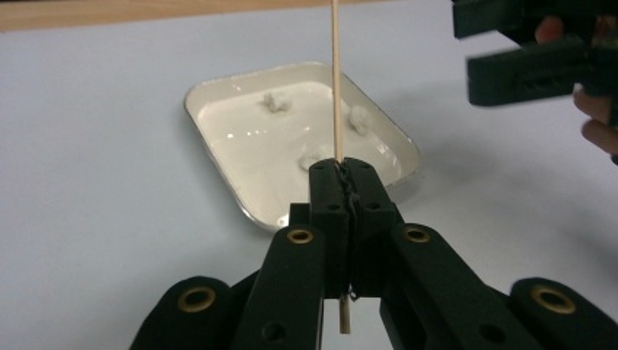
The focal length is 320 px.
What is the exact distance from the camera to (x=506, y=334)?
0.047 m

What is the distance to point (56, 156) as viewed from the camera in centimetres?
21.0

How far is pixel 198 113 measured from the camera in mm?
255

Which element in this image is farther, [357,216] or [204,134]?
[204,134]

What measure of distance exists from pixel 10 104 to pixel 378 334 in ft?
0.980

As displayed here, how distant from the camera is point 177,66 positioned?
0.960 feet

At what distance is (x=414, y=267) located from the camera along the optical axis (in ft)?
0.204

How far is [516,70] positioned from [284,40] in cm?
27.6

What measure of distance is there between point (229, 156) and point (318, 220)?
0.563 feet

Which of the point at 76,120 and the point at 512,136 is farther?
the point at 512,136

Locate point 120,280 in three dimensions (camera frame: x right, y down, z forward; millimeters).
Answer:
(-103, 57, 171)

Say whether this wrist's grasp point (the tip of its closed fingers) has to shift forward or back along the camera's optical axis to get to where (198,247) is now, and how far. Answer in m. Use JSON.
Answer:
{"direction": "forward", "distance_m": 0.077}

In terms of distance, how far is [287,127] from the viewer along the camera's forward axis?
265 mm

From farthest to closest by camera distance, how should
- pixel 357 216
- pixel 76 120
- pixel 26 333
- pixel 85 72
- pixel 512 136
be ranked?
pixel 512 136
pixel 85 72
pixel 76 120
pixel 26 333
pixel 357 216

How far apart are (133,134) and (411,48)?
33.6 cm

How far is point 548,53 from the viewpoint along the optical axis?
125mm

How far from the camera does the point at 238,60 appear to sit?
31.6cm

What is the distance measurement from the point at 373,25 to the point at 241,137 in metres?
0.281

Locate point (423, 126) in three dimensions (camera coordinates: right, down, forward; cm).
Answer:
(11.1, -4.8, 30.6)

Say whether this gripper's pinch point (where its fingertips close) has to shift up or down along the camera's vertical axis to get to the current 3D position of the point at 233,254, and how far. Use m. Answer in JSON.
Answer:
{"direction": "down", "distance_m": 0.041}

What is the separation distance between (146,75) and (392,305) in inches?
11.28

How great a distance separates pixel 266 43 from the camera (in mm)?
345

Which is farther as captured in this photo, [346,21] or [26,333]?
[346,21]

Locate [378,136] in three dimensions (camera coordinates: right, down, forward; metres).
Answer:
(0.060, -0.034, 0.278)

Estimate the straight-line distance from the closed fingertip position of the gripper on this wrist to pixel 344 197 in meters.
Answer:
0.030

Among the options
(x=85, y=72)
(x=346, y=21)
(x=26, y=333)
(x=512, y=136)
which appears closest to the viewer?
(x=26, y=333)

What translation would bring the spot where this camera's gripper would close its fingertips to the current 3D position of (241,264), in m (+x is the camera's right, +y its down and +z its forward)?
(-0.050, 0.046, 0.075)
